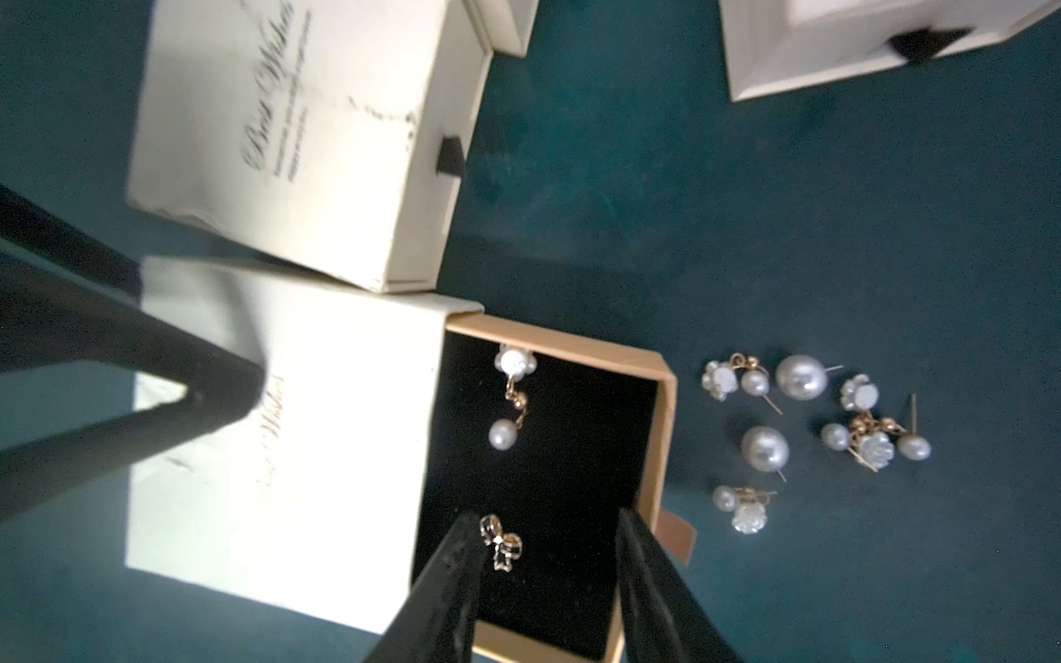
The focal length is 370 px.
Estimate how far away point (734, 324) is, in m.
0.128
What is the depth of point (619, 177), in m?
0.128
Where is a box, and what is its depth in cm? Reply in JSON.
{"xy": [304, 102], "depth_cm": 9.9}
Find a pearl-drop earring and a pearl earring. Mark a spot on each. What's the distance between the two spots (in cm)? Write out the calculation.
Pearl-drop earring: pixel (801, 376), depth ≈ 11.9 cm
Pearl earring: pixel (742, 500), depth ≈ 13.1 cm
Offset in the image plane ≈ 4.4 cm
Depth offset = 13.1 − 11.9 = 1.2 cm
Straight-line distance = √(offset in the image plane² + depth offset²) = √(4.4² + 1.2²) = 4.6 cm
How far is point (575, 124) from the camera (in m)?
0.128
